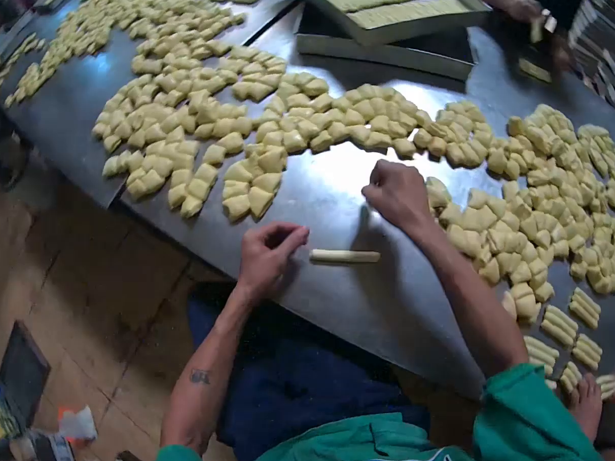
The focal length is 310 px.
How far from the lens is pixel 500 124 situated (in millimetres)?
594

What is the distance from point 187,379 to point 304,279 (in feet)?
0.76

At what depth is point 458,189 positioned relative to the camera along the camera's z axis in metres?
0.51

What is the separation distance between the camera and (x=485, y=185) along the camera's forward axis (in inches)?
20.34

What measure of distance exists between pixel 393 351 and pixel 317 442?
0.19 m

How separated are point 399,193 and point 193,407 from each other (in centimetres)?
37.4

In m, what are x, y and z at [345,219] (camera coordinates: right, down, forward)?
(0.061, -0.017, 0.498)

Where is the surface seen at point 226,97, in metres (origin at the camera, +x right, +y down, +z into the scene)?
(-0.171, -0.275, 0.590)

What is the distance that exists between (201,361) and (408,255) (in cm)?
33.8

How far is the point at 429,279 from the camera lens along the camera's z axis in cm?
45.2

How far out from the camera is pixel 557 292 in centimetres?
43.5

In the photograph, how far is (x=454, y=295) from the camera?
34.4 centimetres

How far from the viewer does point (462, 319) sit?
0.34 m

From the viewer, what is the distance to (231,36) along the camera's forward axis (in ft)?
2.14

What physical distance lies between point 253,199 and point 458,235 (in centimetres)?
34.6

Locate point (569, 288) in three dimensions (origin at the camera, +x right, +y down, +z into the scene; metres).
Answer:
(0.504, 0.116, 0.438)

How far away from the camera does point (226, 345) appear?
1.237 feet
